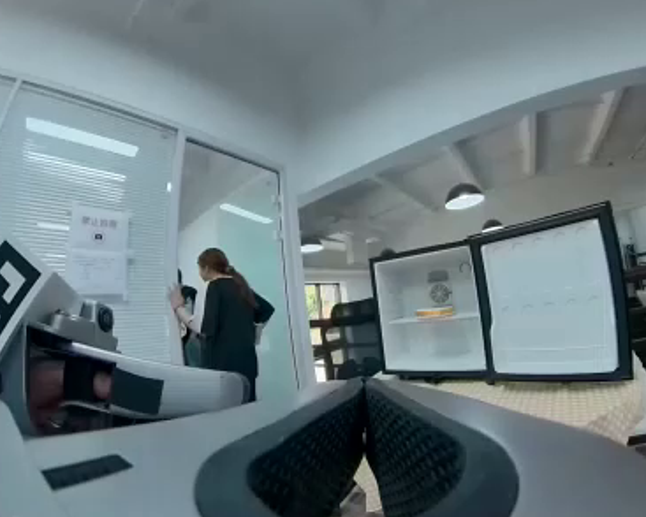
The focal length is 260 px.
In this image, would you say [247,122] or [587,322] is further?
[247,122]

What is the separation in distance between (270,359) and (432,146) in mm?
2012

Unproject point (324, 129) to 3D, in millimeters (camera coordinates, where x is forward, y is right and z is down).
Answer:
(2308, -8, -1184)

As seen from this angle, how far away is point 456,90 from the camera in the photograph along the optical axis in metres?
1.49

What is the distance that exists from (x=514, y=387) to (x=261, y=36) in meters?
3.22

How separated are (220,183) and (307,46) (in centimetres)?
166.5

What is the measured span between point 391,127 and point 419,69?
52.8 cm

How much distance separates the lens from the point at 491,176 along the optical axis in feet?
12.40

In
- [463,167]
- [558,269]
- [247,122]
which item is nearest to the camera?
[558,269]

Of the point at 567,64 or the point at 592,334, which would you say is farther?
the point at 567,64

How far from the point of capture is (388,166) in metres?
1.98

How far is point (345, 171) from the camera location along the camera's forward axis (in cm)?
209.1

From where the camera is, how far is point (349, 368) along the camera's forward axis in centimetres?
164.9

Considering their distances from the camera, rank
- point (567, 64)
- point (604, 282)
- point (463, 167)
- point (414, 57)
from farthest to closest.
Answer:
point (463, 167)
point (414, 57)
point (567, 64)
point (604, 282)

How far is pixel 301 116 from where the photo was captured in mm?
2545

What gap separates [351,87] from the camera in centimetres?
213.5

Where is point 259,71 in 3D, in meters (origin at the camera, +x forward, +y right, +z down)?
(2.278, -0.666, -1.797)

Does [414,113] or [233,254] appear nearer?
[414,113]

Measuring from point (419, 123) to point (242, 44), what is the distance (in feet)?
6.23

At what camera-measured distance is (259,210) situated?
220.8 centimetres

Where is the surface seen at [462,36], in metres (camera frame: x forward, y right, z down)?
(1.452, 0.969, -1.678)

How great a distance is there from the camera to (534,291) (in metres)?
0.58

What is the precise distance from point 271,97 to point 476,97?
1.85 metres
